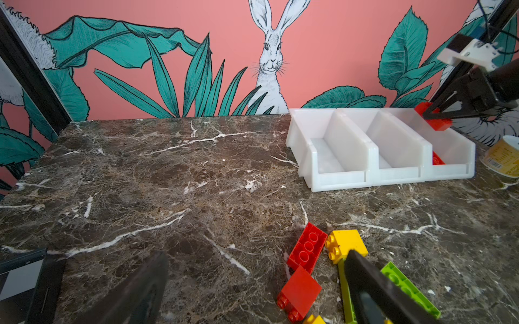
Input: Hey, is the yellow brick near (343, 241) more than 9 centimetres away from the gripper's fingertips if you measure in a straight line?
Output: Yes
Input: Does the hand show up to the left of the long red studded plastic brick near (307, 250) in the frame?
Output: Yes
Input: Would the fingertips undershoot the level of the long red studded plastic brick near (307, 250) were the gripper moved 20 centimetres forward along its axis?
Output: No
